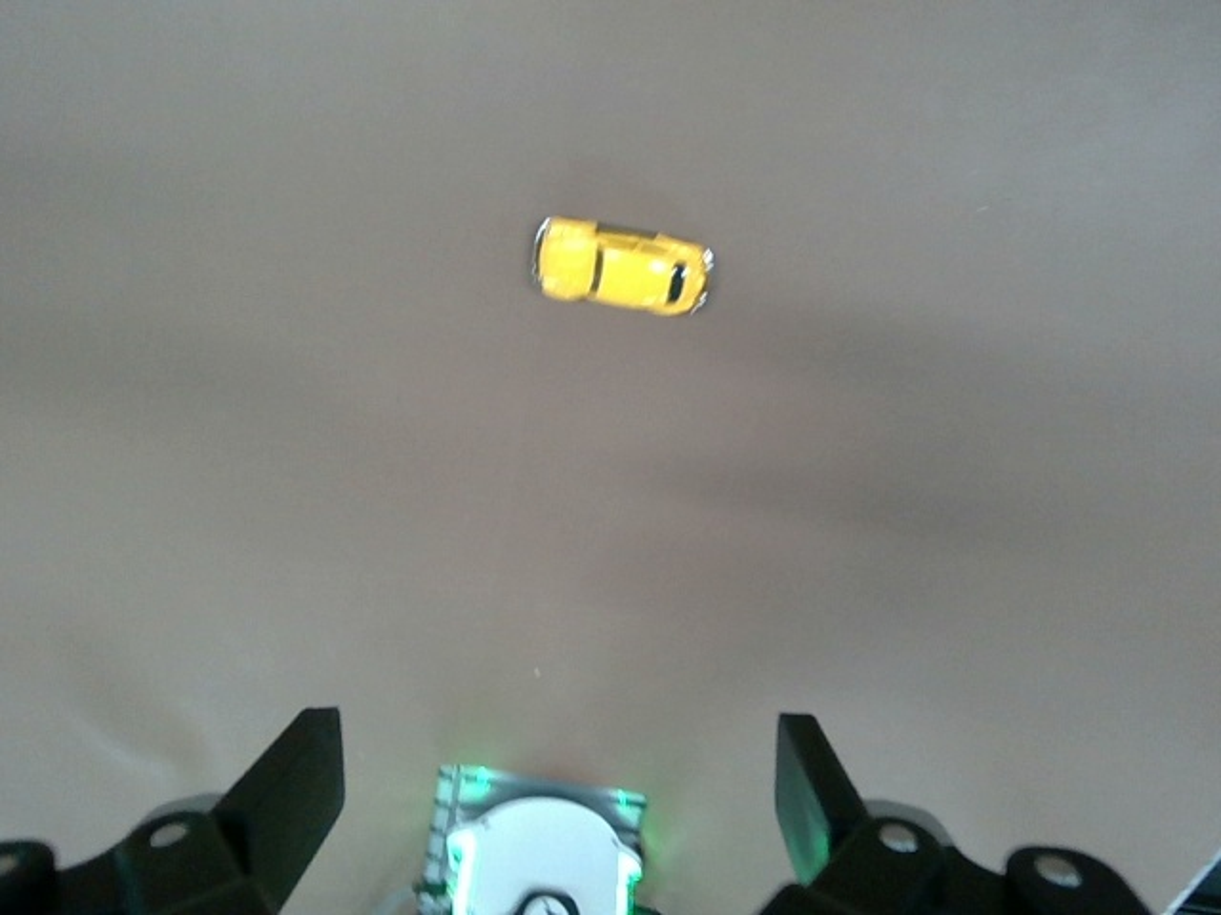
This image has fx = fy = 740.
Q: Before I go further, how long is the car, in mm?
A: roughly 111 millimetres
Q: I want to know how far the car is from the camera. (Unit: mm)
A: roughly 445 millimetres
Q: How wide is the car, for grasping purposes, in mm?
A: roughly 47 millimetres
